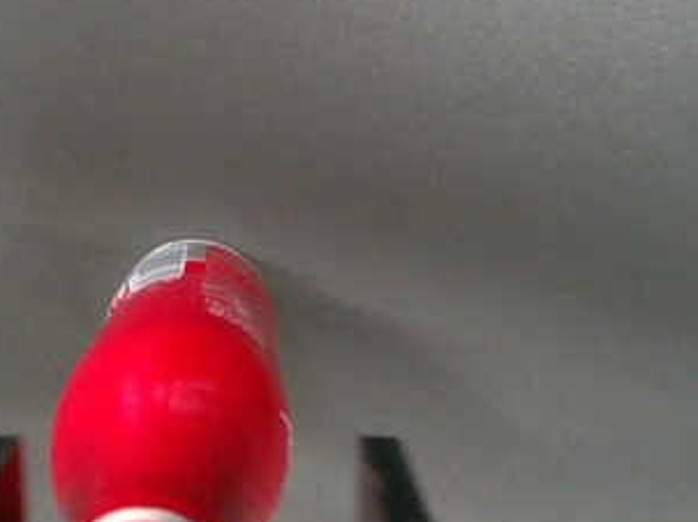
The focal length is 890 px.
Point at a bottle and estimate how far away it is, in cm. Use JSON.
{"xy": [169, 451], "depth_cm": 14.4}
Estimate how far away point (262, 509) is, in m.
0.156
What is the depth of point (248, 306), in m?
0.218
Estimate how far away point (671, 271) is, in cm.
27.5
